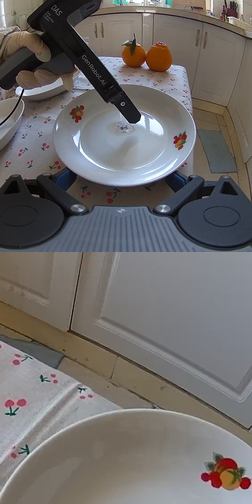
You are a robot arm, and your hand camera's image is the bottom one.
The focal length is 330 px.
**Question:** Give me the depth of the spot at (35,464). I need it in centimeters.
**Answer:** 14.0 centimeters.

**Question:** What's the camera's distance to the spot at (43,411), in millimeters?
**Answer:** 215 millimeters.

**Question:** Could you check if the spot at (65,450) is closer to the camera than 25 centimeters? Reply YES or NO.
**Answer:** YES.

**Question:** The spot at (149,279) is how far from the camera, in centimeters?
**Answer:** 77.5 centimeters.

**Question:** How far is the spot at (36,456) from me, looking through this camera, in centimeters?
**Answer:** 14.1 centimeters.

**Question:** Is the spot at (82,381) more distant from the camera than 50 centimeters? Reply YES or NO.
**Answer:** YES.

